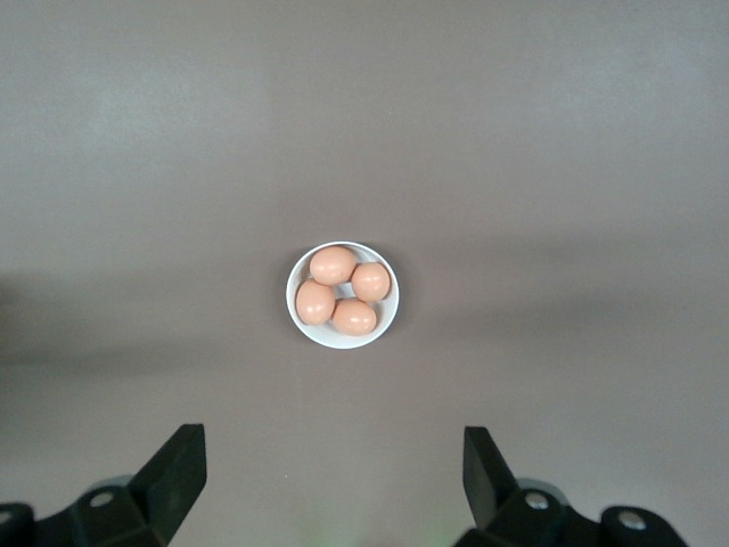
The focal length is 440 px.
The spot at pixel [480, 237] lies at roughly 503 mm from the camera.
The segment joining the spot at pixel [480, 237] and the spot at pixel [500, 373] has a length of 174 mm.
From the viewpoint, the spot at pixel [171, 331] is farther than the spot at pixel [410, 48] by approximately 73 mm.
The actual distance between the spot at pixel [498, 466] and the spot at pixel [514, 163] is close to 422 mm.
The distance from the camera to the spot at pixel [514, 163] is 483 mm.
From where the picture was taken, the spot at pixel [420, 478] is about 583 mm away.
